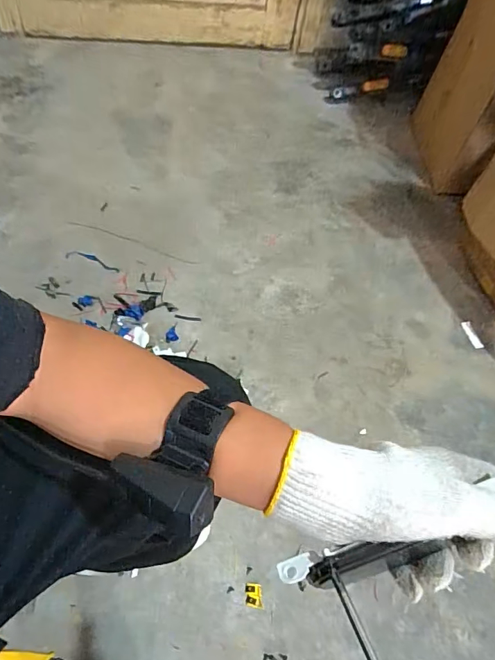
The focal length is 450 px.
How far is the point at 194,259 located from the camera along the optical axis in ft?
3.656

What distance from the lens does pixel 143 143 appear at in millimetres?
1330

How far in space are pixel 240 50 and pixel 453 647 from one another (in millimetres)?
1629

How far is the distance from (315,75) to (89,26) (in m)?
0.680

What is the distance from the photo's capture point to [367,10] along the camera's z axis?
142.4 cm

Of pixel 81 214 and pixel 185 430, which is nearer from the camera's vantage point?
pixel 185 430

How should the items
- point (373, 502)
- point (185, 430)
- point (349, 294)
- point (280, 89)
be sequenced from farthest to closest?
1. point (280, 89)
2. point (349, 294)
3. point (185, 430)
4. point (373, 502)

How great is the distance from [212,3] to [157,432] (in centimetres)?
152.1

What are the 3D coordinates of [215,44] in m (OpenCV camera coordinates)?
(-0.119, -0.804, 1.559)

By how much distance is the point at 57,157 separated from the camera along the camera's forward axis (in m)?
1.255

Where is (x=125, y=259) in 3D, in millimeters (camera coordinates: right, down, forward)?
(-295, -147, 1084)

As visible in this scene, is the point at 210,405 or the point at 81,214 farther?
the point at 81,214

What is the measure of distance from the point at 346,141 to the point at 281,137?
175 millimetres

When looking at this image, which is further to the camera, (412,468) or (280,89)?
(280,89)

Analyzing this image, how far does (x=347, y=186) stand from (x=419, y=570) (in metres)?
1.148

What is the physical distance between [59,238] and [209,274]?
14.53 inches

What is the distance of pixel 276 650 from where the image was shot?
64.8 centimetres

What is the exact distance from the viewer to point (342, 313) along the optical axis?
1080 mm

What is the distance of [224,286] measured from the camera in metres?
1.082

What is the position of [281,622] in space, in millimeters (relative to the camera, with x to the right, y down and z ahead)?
(57, 493, 676)

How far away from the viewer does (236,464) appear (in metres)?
0.279

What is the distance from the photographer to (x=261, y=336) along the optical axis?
3.327ft

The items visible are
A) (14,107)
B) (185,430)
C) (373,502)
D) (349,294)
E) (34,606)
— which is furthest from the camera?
(14,107)
